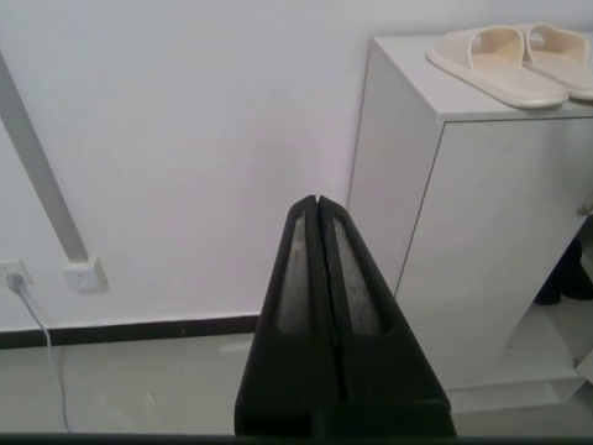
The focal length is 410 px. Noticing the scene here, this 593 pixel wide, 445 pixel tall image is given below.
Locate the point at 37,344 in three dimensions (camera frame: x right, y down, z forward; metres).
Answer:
(-0.535, 0.251, 0.806)

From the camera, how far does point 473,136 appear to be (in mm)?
378

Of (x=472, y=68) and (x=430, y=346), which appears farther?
(x=430, y=346)

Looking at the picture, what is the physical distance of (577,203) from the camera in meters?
0.461

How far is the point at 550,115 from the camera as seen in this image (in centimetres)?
37.9

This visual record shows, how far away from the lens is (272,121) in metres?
0.597

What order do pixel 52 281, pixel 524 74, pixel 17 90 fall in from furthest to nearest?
pixel 52 281, pixel 17 90, pixel 524 74

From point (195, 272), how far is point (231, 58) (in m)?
0.396

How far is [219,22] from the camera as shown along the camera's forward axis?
0.506 meters

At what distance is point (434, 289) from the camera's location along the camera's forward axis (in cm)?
52.5

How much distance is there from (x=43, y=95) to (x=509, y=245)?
62.5cm

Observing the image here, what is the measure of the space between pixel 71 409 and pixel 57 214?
39.9 cm

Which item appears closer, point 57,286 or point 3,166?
point 3,166

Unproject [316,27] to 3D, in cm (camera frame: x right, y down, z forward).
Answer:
(2.6, -25.5, 52.9)

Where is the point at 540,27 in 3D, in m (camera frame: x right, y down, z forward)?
(0.254, -0.203, 0.426)

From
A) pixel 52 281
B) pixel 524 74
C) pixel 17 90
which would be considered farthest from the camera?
pixel 52 281

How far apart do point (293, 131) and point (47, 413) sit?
70.1cm

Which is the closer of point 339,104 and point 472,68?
point 472,68

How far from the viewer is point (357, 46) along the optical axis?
55.0 centimetres

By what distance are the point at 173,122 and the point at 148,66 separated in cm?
8.2

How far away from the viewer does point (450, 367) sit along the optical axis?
2.272 ft

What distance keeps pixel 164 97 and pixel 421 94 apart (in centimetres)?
34.5

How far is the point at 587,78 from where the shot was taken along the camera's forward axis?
39.7 cm
